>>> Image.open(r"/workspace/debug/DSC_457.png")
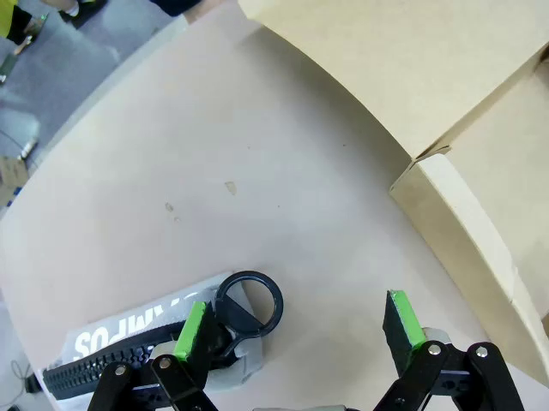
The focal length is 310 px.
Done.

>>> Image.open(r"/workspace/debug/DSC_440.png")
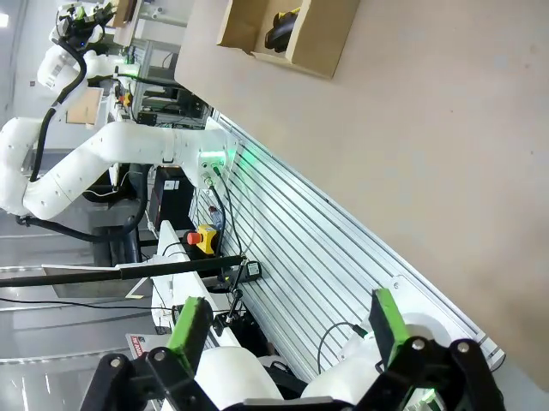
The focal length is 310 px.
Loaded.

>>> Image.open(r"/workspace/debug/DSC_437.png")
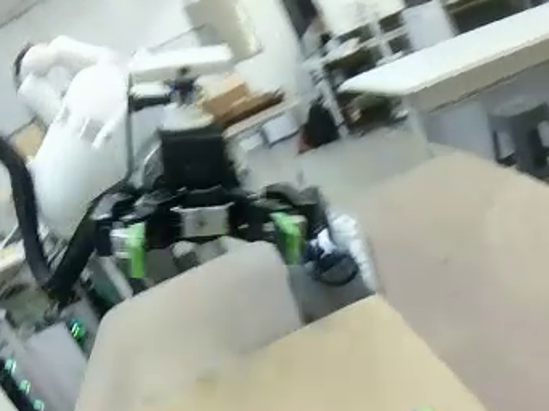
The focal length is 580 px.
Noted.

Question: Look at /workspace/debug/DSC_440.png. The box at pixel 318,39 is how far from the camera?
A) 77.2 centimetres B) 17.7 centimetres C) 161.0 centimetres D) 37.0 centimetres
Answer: D

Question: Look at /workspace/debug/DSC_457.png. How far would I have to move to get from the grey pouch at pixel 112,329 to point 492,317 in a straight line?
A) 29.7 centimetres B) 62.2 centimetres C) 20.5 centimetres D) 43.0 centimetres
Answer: A

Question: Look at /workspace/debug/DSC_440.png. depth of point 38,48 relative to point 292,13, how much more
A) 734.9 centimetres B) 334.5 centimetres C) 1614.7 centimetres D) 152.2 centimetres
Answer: B

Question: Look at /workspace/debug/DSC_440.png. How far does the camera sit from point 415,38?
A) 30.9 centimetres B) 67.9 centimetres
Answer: A

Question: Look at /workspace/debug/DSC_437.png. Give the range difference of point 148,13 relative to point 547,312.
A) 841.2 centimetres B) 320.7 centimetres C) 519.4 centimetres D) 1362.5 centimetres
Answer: C

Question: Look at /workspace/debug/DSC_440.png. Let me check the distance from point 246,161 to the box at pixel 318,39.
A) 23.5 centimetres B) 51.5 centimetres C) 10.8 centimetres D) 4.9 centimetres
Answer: B

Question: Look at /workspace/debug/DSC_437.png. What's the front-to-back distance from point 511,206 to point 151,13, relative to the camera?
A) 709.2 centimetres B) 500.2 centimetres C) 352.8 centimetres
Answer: B

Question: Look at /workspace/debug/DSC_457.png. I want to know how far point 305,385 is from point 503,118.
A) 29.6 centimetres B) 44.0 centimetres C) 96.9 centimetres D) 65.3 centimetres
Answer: A

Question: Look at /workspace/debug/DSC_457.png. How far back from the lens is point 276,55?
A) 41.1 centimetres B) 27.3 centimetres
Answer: B

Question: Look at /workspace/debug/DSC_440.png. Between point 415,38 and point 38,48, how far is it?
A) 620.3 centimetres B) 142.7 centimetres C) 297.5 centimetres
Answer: A

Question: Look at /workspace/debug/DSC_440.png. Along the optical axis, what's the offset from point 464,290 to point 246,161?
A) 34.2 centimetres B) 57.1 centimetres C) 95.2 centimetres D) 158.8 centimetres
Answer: B

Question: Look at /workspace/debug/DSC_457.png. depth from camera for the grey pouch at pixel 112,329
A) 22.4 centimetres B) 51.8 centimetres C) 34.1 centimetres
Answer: A

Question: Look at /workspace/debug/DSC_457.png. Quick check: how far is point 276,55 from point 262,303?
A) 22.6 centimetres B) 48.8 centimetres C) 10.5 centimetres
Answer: A

